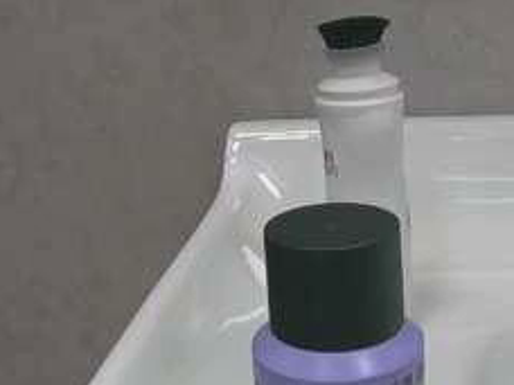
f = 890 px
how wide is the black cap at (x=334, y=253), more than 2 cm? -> Yes
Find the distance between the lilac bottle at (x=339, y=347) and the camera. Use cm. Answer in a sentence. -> The lilac bottle at (x=339, y=347) sits 20.1 cm from the camera.
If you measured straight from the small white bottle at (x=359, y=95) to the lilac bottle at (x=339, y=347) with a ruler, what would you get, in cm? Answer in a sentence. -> A straight line from the small white bottle at (x=359, y=95) to the lilac bottle at (x=339, y=347) would be 20.4 cm long.
